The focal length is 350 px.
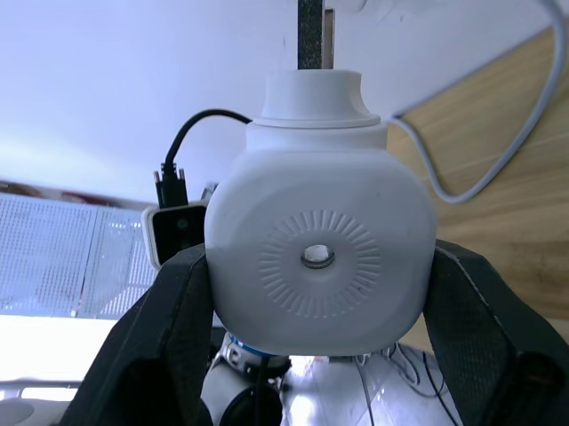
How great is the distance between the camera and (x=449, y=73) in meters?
0.375

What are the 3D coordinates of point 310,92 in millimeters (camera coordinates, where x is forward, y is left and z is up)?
(80, -6, 28)

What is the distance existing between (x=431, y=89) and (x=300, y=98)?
0.391 meters

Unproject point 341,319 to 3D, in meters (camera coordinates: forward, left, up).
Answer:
(0.089, -0.015, -0.028)

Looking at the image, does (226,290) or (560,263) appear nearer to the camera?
(226,290)

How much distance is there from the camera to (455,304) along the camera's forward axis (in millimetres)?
77

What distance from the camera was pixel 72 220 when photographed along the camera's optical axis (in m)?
1.276

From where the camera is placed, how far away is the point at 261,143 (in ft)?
0.273

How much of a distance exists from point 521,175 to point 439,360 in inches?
10.77

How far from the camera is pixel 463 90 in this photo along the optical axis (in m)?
0.374

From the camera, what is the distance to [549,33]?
0.957ft

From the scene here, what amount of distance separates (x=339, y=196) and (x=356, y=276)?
2.2 cm

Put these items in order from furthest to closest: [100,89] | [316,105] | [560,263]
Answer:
[100,89]
[560,263]
[316,105]

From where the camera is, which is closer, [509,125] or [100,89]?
[509,125]

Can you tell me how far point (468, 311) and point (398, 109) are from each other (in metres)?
0.447

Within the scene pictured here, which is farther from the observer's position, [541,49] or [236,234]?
[541,49]

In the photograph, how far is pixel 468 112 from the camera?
363mm

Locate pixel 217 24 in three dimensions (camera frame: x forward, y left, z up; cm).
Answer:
(35.0, 6.9, 19.3)

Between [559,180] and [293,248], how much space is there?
277 mm

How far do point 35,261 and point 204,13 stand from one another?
1254mm

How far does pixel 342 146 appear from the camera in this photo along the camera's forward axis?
0.080 m

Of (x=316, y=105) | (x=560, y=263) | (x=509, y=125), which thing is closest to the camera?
(x=316, y=105)

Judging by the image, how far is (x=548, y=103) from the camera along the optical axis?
0.280 metres
